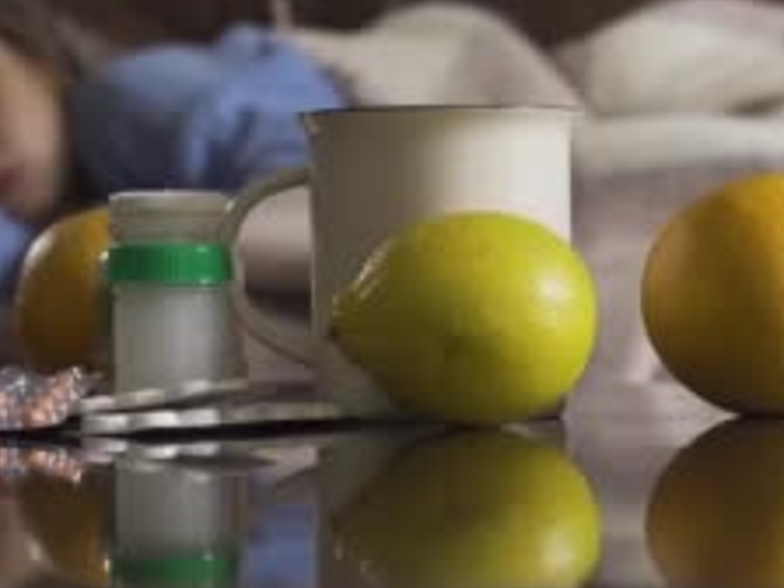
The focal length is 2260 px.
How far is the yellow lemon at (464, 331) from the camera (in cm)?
75.1
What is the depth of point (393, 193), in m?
0.823
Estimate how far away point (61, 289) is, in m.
0.961
